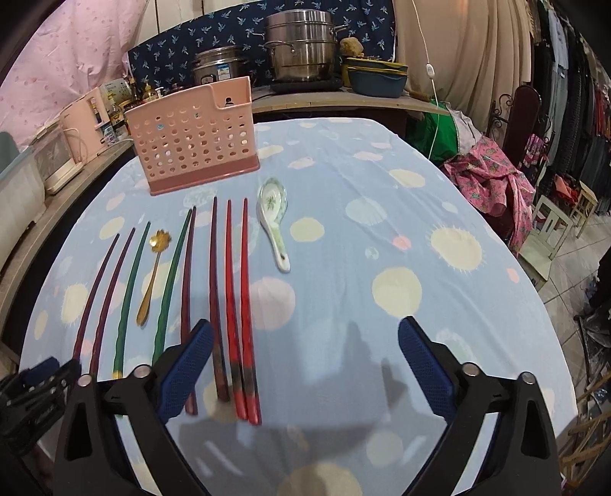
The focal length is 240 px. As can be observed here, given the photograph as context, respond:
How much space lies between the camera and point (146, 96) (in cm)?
75.9

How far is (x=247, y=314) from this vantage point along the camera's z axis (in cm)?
17.4

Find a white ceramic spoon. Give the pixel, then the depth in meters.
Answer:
[273,218], 0.250 meters

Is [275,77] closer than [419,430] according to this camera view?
No

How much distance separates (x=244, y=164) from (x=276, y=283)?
219 mm

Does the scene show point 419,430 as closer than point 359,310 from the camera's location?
Yes

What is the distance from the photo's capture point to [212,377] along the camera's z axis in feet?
0.464

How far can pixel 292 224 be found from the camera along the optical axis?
9.53 inches

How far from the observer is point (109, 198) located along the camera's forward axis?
1.074 feet

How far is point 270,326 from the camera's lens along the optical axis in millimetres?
169

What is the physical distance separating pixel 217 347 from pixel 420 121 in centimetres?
101.6

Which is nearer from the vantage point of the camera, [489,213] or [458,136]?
[489,213]

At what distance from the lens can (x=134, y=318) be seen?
0.563 ft

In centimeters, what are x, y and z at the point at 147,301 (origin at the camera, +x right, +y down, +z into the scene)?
(-14.9, 4.2, 18.3)

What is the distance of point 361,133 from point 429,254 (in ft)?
1.136

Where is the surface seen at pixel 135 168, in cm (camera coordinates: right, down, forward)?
(-39.5, -20.3, 41.1)

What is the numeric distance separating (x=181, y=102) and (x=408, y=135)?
88.8 cm

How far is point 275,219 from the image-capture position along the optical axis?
0.249 m
